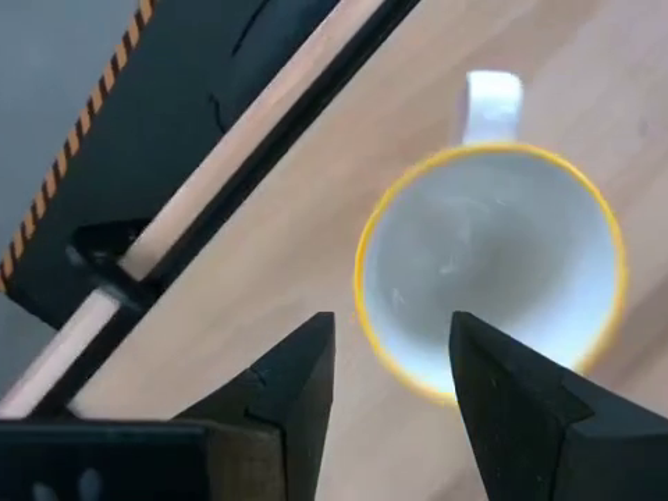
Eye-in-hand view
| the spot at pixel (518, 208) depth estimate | 0.15 m |
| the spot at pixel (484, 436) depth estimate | 0.08 m |
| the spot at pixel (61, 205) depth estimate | 1.14 m |
